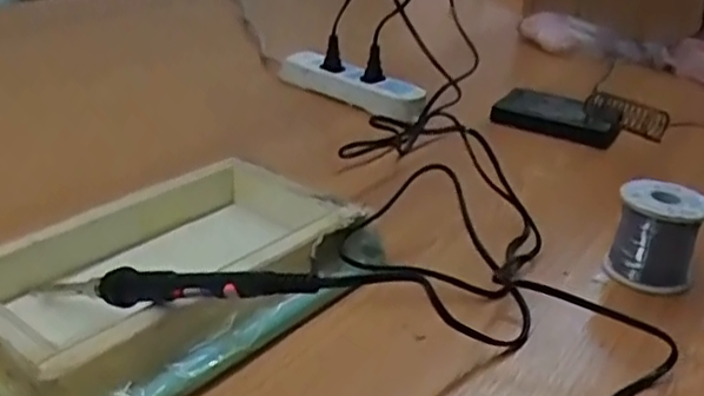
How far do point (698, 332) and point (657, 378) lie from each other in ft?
0.27

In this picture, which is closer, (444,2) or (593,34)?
(444,2)

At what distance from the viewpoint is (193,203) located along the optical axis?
1.881ft

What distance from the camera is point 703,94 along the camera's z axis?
1.01 metres

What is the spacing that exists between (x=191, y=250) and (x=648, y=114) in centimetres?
44.8

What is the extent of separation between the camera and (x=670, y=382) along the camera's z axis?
0.44m

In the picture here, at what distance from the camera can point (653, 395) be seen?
1.424ft

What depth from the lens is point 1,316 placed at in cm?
39.6

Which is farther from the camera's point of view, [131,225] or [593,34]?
[593,34]

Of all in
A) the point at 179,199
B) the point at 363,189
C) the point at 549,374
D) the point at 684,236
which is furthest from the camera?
the point at 363,189

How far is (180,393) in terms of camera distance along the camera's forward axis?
1.305 feet

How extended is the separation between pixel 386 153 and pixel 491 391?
32.4cm

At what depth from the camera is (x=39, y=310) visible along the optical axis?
461mm

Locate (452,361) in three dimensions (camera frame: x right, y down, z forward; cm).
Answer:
(6.3, 10.2, 46.1)

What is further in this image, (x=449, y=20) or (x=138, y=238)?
(x=449, y=20)

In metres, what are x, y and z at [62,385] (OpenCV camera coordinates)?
(-0.140, 0.091, 0.357)

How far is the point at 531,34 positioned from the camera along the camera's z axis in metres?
1.11

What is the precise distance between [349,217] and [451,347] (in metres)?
0.12

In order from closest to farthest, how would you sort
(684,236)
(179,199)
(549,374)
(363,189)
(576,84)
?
(549,374) < (684,236) < (179,199) < (363,189) < (576,84)

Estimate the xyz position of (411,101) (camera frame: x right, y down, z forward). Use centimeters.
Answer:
(6.4, -10.3, 78.9)

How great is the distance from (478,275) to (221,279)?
0.717ft

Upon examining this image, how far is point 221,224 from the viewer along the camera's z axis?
56.3 centimetres

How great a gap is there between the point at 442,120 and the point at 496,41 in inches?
23.37
